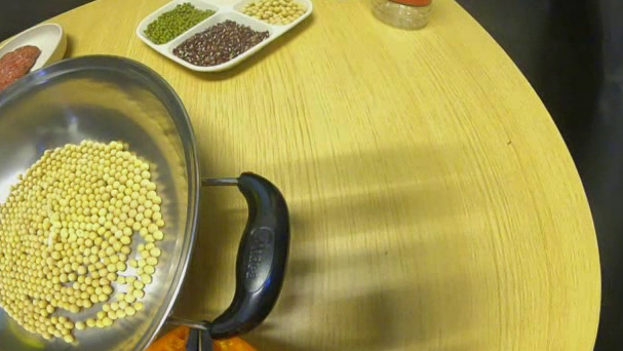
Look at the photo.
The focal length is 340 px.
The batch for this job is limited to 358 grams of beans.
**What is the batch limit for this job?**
358 grams

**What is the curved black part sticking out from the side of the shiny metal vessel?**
A handle

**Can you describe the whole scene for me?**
A metal pan holding pale yellow beans is on the left, above a light wooden table with a rounded edge. Near the top is a white divided dish with green, dark red and pale beans in its sections. Part of a pale dish with something reddish shows at the upper left, and the base of a clear container is at the top right.

**Tell me whether pixel x=211, y=64 is closer to the camera than the wooden table seen at x=445, y=224. Return a boolean.**
false

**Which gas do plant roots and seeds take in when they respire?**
Oxygen

**If I'm looking through this camera, how far away is pixel x=278, y=203 (centimeters)? Leave out the unit.**
13.1

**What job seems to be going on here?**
Someone or something seems to be handling a metal pan of dried beans, perhaps to move or pour them.

**Which sits closer to the camera, pixel x=365, y=308 or pixel x=47, y=112, in this frame?**
pixel x=365, y=308

